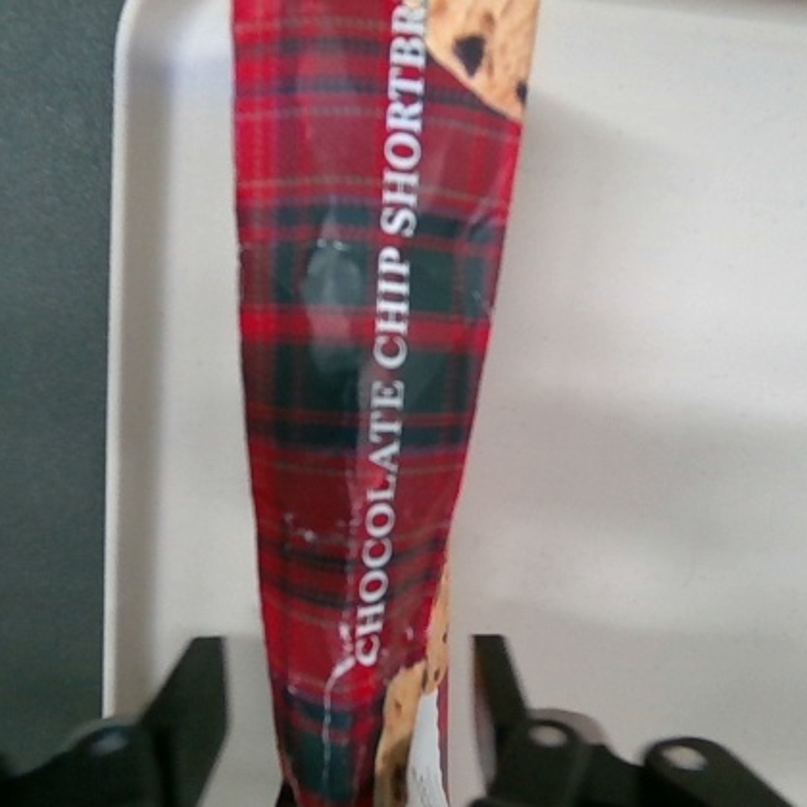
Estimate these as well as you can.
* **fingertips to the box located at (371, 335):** 97 mm
